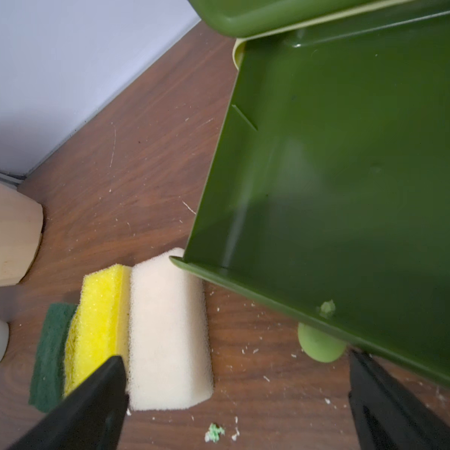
Input: How much more must the gripper move forward for its fingers to be level with the sponge at 170,364?
A: 32 millimeters
B: 7 millimeters
C: 15 millimeters
D: 67 millimeters
Output: D
Input: Please say if the sponge at 170,364 is on the left or right of the tool.
A: right
B: left
Output: B
